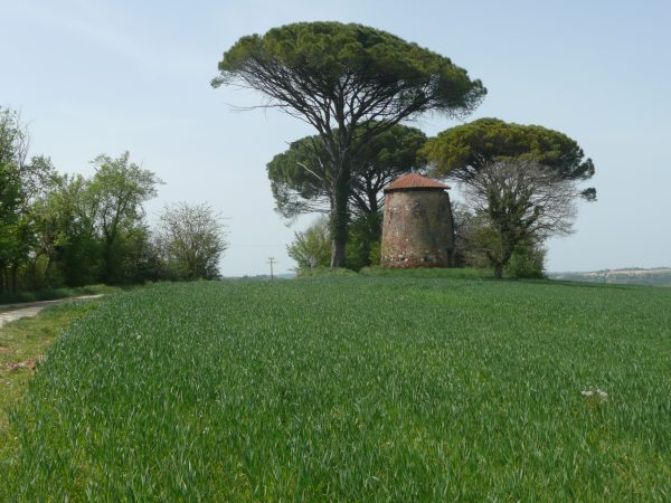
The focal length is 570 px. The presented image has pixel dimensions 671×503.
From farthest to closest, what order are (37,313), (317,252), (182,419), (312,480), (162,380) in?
(317,252) > (37,313) > (162,380) > (182,419) > (312,480)

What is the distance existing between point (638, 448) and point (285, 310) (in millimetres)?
11816

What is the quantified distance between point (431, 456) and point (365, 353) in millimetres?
4463

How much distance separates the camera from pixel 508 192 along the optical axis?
3494 cm

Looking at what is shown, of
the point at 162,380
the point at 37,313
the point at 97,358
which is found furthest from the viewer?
the point at 37,313

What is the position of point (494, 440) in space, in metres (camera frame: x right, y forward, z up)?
(1.12, 4.00, -1.34)

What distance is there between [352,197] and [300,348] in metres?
43.3

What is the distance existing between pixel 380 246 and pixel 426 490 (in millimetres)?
42263

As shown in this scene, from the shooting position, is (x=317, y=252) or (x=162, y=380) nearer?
(x=162, y=380)

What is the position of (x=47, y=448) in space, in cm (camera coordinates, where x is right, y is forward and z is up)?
(-194, 382, -133)

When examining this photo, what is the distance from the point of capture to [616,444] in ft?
13.3

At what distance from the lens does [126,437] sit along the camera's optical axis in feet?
13.2

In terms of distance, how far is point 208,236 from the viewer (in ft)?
144

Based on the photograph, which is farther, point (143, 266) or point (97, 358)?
point (143, 266)

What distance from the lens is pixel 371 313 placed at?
46.8 ft

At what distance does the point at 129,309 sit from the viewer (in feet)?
49.8

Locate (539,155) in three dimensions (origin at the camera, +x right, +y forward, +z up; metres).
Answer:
(14.47, 40.22, 6.78)

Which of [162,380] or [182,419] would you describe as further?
[162,380]

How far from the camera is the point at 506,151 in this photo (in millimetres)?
41781

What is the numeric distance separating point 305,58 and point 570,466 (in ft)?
103

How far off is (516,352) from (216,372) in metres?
4.43

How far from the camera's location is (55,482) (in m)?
3.30

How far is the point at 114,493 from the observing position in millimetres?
3109
